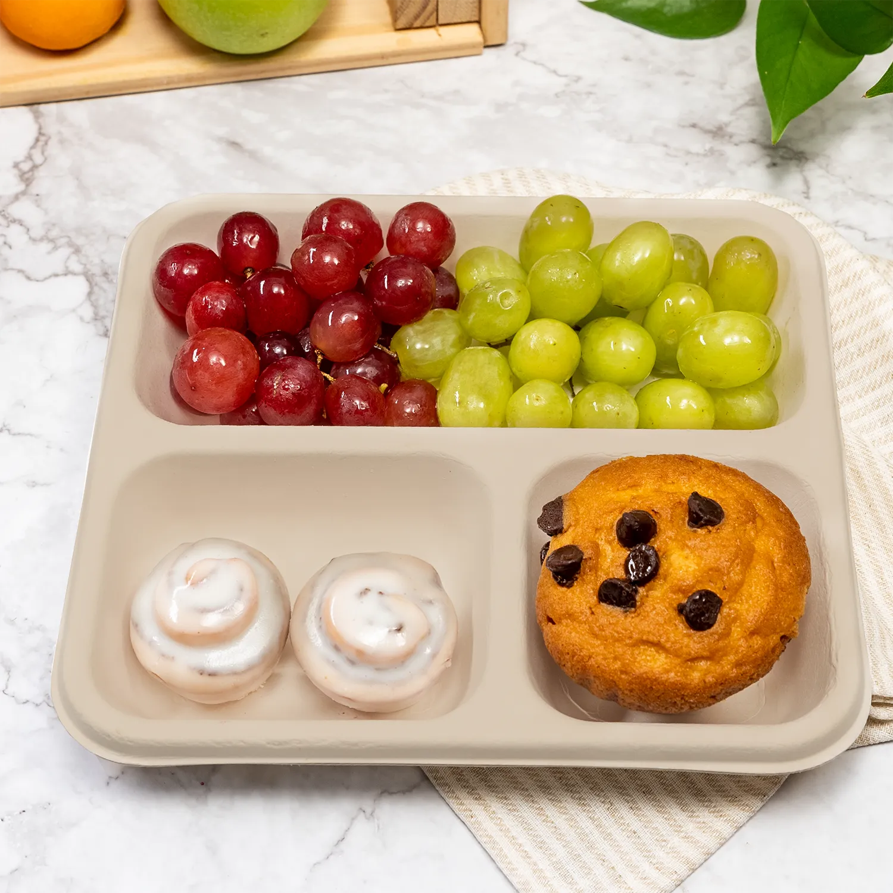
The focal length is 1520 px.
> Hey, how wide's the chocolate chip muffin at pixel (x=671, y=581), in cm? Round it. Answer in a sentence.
The chocolate chip muffin at pixel (x=671, y=581) is approximately 7 cm in width.
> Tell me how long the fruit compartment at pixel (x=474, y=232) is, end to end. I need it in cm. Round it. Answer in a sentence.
Physically, the fruit compartment at pixel (x=474, y=232) is about 22 cm in length.
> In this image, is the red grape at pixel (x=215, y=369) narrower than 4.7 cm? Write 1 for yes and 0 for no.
1
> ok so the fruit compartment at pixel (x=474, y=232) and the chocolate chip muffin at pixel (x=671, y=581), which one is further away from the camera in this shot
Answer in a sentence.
Measured from the camera, the farther of the fruit compartment at pixel (x=474, y=232) and the chocolate chip muffin at pixel (x=671, y=581) is the fruit compartment.
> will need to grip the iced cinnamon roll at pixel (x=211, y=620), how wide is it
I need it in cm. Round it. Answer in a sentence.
The real width of the iced cinnamon roll at pixel (x=211, y=620) is roughly 4 cm.
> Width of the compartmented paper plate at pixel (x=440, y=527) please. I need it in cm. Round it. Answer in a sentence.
The compartmented paper plate at pixel (x=440, y=527) is approximately 22 cm in width.
